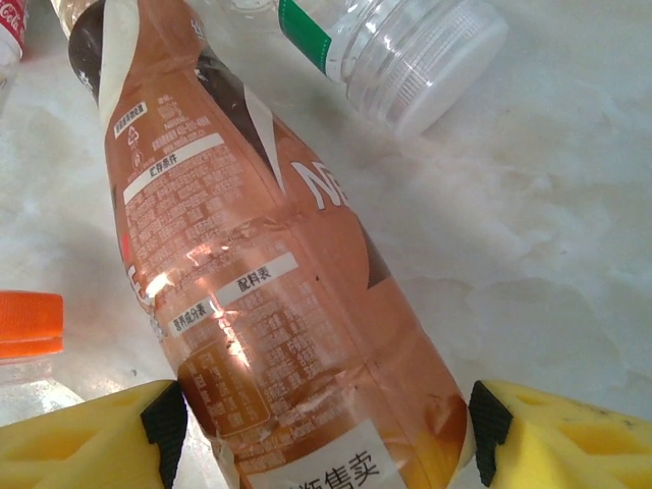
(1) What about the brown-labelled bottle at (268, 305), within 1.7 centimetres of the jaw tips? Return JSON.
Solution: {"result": false}
